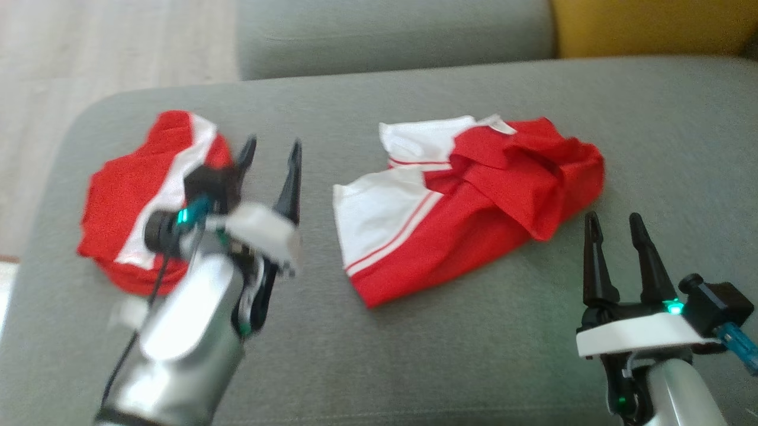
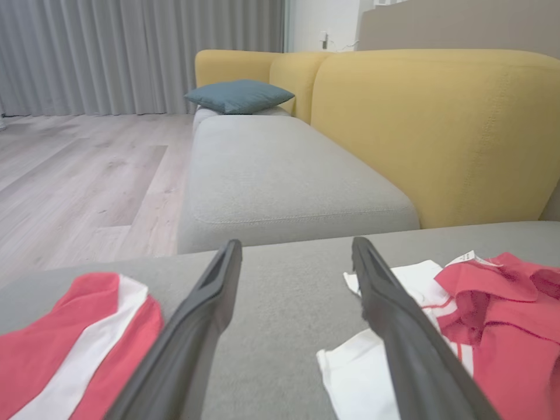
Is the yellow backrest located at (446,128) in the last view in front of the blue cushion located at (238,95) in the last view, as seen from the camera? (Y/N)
Y
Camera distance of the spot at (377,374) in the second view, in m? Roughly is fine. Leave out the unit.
0.2
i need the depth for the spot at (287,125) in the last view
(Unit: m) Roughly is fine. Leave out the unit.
1.3
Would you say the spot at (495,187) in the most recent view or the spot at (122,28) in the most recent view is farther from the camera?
spot at (122,28) in the most recent view
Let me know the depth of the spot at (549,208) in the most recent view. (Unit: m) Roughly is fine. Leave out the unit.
0.7
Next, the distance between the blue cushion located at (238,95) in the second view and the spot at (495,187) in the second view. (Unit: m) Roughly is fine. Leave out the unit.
1.3
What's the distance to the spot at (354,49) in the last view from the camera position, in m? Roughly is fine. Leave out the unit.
1.7
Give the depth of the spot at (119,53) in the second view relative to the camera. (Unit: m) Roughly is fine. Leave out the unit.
3.1
